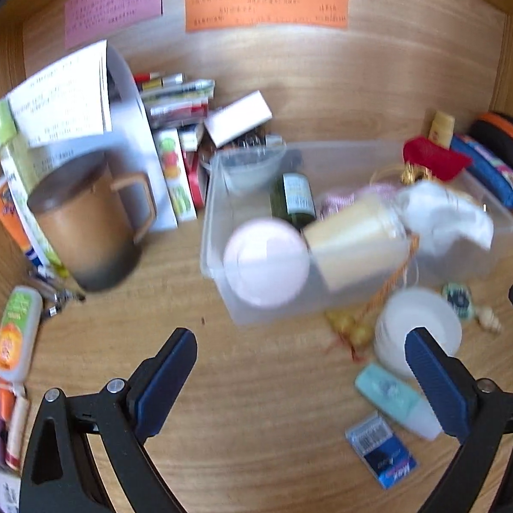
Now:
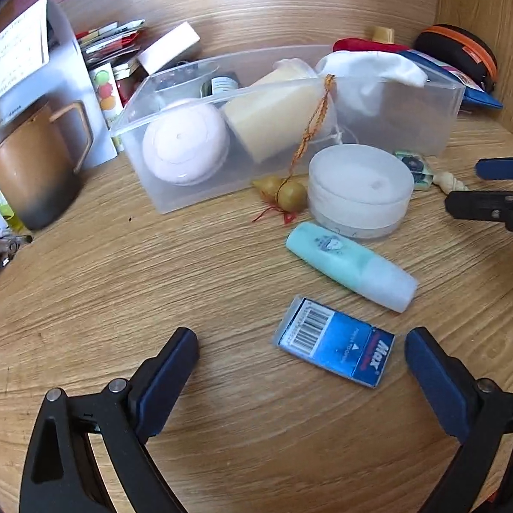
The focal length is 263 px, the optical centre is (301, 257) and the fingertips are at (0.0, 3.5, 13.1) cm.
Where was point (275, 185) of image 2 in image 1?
[349, 325]
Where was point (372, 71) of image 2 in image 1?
[449, 219]
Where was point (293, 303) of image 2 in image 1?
[354, 428]
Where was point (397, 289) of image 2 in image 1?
[430, 427]
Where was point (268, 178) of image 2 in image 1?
[343, 314]
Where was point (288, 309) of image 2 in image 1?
[350, 432]
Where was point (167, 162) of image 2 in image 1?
[249, 286]
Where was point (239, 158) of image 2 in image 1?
[315, 287]
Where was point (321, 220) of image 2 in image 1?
[383, 362]
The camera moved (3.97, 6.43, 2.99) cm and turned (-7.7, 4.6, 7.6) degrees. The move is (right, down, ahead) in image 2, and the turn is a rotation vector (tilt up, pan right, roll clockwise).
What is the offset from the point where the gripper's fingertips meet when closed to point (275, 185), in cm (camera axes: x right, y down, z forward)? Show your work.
Match in image 1: (349, 325)
Lens distortion: small
With the camera's turn undone = (349, 325) rotated by (7.7, -4.6, -7.6) degrees = (333, 283)
Disparity in y = 283 - 185 = 98 px
Pixels from centre = 283 - 257 = 26 px
Depth = (focal length * move down - pixels from centre * move ahead) / disparity = (263 * 6.43 - 26 * 2.99) / 98 = (1691.09 - 77.74) / 98 = 1613.35 / 98 = 16.5 cm
Right of the camera = (x - centre x) * depth / focal length = (275 - 301) * 16.5 / 263 = -1.6 cm
Down from the camera = (y - centre y) * depth / focal length = (185 - 257) * 16.5 / 263 = -4.5 cm
From the fingertips = (right, down, depth) - fingertips = (-1.6, -4.5, 16.5) - (0.0, 3.5, 13.1) = (-1.6, -8.0, 3.4) cm
Between the fingers? no
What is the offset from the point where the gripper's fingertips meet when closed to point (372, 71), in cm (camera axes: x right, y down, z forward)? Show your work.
Match in image 1: (449, 219)
Lens distortion: too large to triangulate
Depth by eye ≈ 14.2 cm
Right of the camera ≈ 4.9 cm
Down from the camera ≈ -12.7 cm
From the fingertips = (right, down, depth) - fingertips = (4.9, -12.7, 14.2) - (0.0, 3.5, 13.1) = (4.9, -16.2, 1.1) cm
Between the fingers? no
